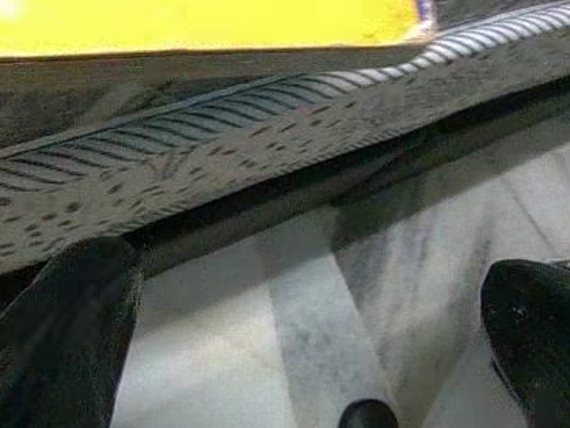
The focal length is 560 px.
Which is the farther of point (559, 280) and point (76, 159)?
point (76, 159)

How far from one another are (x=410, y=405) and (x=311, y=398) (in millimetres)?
120

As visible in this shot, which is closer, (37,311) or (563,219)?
(37,311)

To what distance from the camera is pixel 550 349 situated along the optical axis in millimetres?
80

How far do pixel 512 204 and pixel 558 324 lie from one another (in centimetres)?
70.5

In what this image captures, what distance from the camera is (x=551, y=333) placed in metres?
0.080

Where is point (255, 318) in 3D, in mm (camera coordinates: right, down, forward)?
(-32, 114, 592)

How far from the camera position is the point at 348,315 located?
0.624 meters

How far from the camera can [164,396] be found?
1.783 ft

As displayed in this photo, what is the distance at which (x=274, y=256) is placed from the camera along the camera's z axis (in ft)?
2.015

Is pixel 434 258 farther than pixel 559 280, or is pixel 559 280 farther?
pixel 434 258

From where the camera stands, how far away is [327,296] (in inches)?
24.52

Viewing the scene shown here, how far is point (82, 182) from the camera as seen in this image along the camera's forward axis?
171 mm

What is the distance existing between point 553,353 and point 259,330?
0.526 m

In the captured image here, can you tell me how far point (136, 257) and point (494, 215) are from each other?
69.1 centimetres

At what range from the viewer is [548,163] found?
0.778 m

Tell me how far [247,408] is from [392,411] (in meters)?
0.168

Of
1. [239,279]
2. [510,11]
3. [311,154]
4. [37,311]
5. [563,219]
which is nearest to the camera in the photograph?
[37,311]

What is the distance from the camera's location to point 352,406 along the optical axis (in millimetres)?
595

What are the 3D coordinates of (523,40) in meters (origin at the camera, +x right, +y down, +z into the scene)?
(0.107, -0.078, 0.248)

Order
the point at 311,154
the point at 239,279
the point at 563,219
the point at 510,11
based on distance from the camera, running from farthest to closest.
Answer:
the point at 563,219
the point at 239,279
the point at 311,154
the point at 510,11

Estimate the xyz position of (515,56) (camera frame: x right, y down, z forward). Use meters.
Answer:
(0.113, -0.077, 0.272)

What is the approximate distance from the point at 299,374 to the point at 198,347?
11.4 cm
